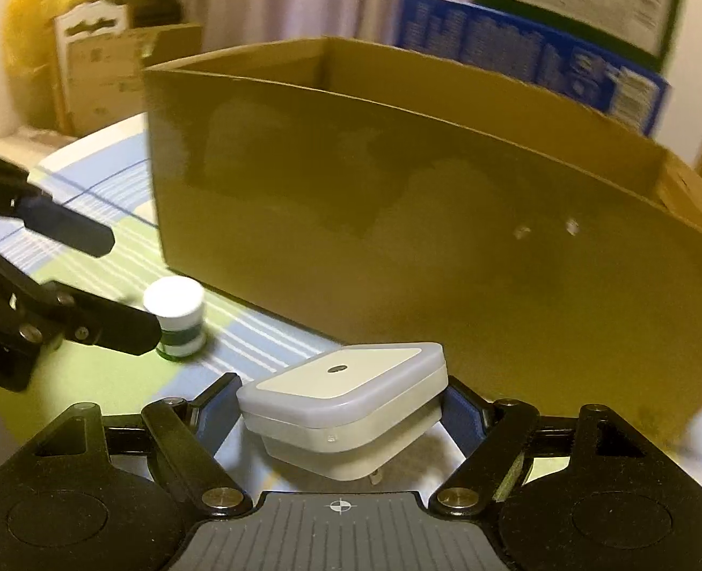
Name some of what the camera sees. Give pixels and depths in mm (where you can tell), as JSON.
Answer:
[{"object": "white square plug-in night light", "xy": [346, 398], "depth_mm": 98}, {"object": "yellow bag", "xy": [35, 33]}, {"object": "open cardboard box", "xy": [422, 215], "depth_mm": 151}]

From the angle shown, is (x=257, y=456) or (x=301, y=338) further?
(x=301, y=338)

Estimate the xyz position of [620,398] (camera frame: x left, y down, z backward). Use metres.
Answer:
(-0.134, 0.056, -0.161)

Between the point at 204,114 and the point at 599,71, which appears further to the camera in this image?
the point at 599,71

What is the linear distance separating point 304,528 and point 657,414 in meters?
0.202

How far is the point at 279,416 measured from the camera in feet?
0.338

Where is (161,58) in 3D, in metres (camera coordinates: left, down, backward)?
(0.520, -0.628, -0.892)

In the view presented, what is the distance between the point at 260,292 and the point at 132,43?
104.6 cm

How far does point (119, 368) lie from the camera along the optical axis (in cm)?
17.4

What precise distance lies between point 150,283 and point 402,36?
0.333 metres

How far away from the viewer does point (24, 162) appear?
0.892m

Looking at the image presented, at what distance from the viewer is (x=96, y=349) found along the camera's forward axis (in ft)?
0.588

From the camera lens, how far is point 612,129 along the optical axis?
0.262 meters

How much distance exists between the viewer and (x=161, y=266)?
0.786 ft

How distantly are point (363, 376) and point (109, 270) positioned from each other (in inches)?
7.94

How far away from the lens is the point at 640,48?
0.248m

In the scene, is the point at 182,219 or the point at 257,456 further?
the point at 182,219

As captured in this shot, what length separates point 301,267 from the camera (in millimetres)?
191
